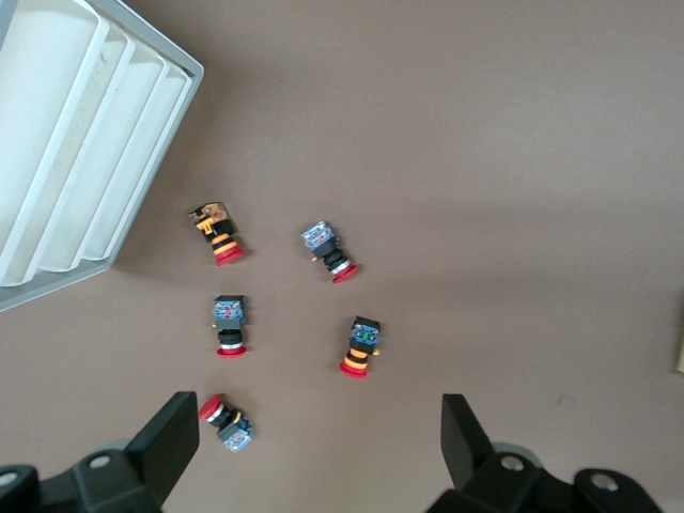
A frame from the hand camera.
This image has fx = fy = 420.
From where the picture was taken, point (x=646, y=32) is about 495 millimeters away.
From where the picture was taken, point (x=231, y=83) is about 500 millimeters away.
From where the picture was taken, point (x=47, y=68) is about 275 millimeters away.
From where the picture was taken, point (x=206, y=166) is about 520 millimeters away.
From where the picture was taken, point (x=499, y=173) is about 526 millimeters away.
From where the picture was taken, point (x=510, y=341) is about 571 millimeters away.
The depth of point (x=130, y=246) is 539 millimeters.
